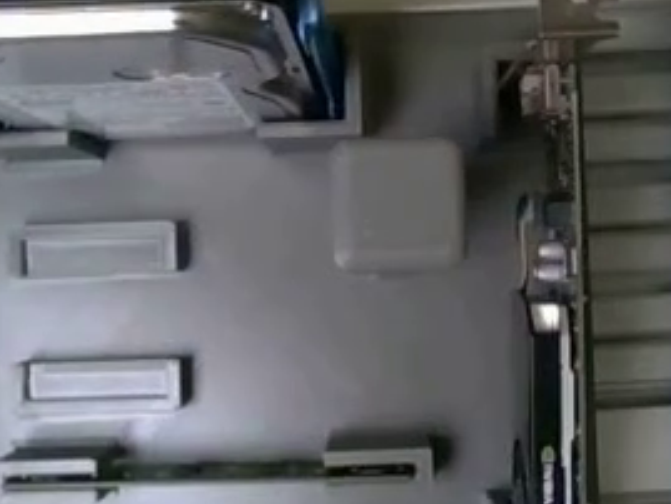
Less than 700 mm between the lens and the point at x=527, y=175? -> yep
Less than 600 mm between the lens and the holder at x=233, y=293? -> yep
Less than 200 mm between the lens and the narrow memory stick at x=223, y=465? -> nope
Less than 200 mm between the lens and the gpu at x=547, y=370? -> nope
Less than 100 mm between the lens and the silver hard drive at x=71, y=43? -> nope
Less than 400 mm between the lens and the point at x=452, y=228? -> yep
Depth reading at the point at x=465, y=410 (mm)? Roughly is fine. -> 345 mm
